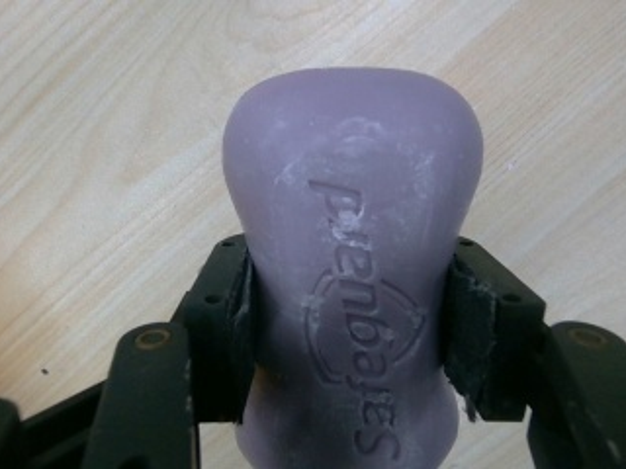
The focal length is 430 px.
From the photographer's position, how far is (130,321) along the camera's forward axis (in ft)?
0.598

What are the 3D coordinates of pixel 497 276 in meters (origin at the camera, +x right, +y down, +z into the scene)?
(0.032, 0.007, 0.075)

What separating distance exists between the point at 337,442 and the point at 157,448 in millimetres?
36

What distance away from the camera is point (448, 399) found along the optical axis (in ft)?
0.270

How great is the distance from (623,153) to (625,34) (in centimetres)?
4.8

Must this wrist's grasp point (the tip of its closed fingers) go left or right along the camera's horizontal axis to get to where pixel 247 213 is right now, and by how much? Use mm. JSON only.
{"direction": "left", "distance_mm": 20}

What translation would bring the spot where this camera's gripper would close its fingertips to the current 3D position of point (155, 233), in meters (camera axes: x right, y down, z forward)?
(-0.076, -0.008, 0.066)

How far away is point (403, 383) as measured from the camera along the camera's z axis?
2.81 inches

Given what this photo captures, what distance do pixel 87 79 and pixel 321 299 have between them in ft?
0.542

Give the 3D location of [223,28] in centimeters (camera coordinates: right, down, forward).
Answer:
(-3.7, -8.6, 17.6)

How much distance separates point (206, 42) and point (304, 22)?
0.041 metres

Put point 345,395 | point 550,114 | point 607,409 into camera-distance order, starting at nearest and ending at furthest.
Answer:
point 607,409 → point 345,395 → point 550,114

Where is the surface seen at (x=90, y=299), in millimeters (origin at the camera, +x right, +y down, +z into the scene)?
(-96, 28, 182)

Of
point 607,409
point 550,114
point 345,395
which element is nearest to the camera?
point 607,409

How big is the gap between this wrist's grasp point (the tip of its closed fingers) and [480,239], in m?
0.089

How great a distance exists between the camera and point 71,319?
7.19 inches

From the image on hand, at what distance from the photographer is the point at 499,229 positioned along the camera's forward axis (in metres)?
0.178

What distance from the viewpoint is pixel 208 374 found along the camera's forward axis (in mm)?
68

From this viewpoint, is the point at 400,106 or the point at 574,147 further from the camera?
the point at 574,147

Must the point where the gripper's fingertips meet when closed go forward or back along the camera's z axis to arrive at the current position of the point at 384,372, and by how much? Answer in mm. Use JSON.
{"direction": "back", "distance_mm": 43}

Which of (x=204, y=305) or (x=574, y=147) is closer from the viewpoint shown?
(x=204, y=305)

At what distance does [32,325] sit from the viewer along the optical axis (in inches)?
7.22

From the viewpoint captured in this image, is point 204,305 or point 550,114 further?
point 550,114

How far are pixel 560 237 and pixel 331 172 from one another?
0.153m

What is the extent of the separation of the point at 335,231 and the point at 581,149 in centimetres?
15.9

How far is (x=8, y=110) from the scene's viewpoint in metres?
0.179

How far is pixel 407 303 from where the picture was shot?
2.68 inches
